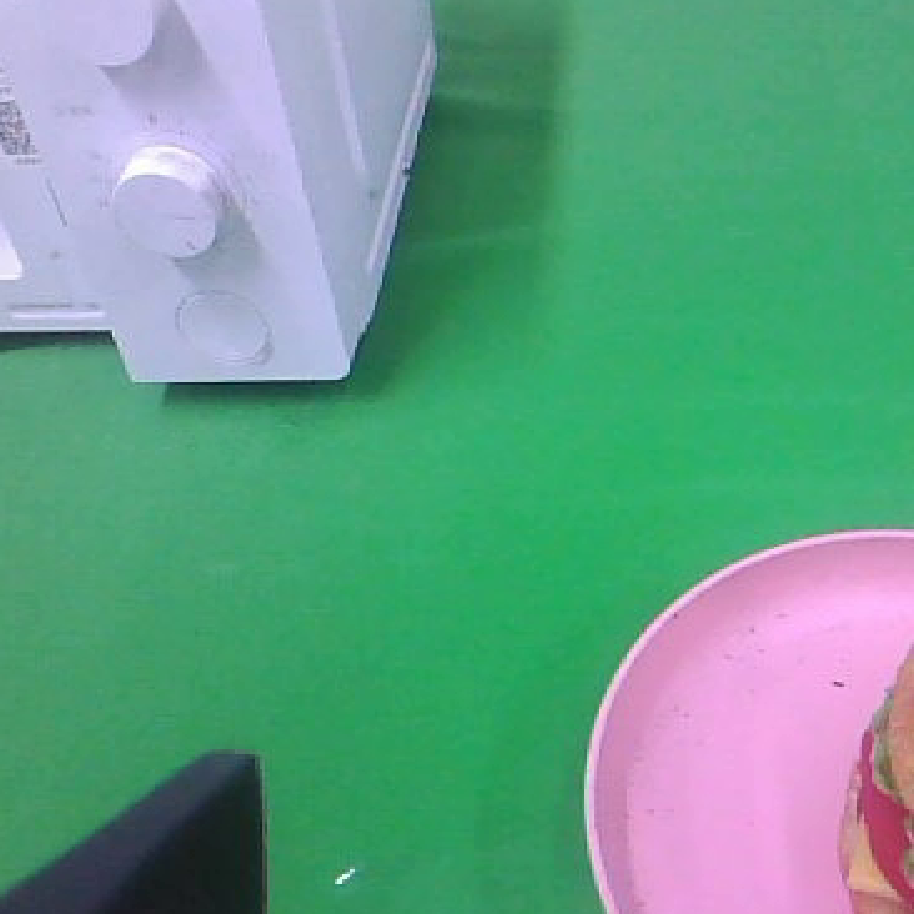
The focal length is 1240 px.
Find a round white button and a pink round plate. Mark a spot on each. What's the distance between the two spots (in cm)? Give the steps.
Round white button: pixel (171, 201), depth: about 43.8 cm
Pink round plate: pixel (737, 707), depth: about 42.4 cm
Difference in the image plane: about 26.3 cm
Depth difference = 43.8 - 42.4 = 1.4 cm
Total distance = sqrt(difference in the image plane^2 + depth difference^2) = sqrt(26.3^2 + 1.4^2) = 26.3 cm
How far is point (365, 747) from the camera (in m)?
0.421
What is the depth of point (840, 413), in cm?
52.5
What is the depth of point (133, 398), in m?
0.538
